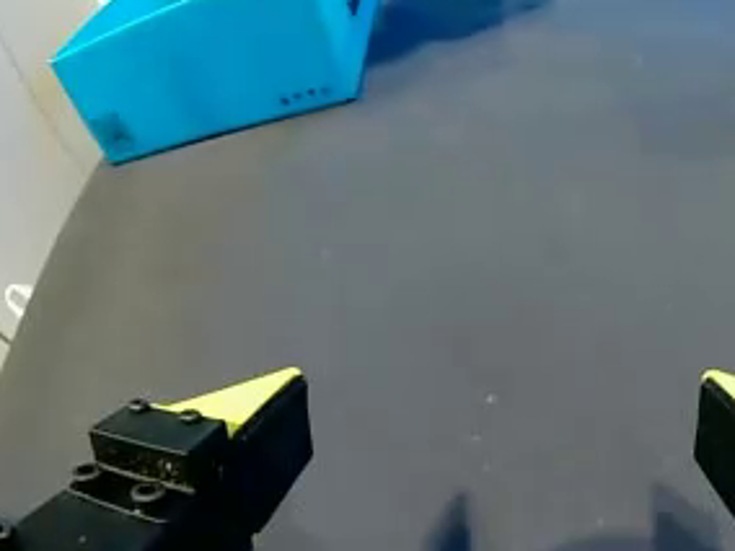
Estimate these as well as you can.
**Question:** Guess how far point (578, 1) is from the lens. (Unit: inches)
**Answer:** 18 inches

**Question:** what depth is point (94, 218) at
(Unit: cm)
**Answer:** 51 centimeters

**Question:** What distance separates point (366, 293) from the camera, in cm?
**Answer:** 33 centimeters

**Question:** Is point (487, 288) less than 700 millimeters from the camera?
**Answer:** Yep

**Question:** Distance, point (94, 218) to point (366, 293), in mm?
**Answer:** 337 millimeters

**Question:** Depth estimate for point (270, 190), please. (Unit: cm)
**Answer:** 43 centimeters

